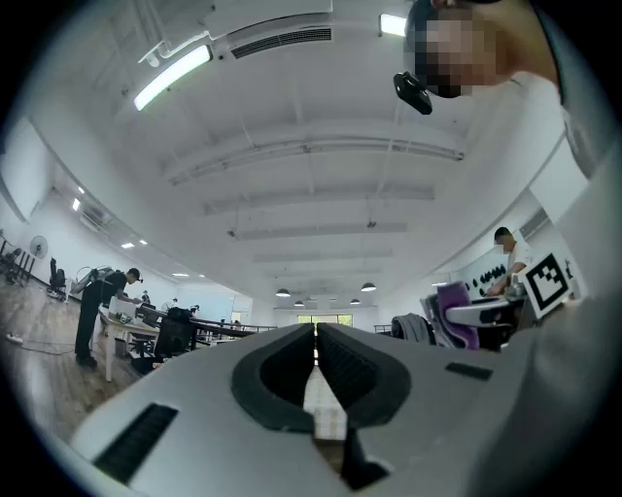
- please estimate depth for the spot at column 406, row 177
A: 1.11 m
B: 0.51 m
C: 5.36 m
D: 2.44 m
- D
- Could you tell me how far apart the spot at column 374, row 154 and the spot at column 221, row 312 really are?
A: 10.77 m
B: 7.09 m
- B
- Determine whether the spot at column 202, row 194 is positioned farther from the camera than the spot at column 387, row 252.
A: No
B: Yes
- A
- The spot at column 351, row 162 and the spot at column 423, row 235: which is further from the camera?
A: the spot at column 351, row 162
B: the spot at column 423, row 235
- B
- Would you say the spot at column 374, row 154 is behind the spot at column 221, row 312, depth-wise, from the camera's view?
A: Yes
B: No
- B
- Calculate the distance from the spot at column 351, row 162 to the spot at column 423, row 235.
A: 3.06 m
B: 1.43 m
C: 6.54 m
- A
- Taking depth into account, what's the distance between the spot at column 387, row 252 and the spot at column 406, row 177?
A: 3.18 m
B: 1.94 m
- A
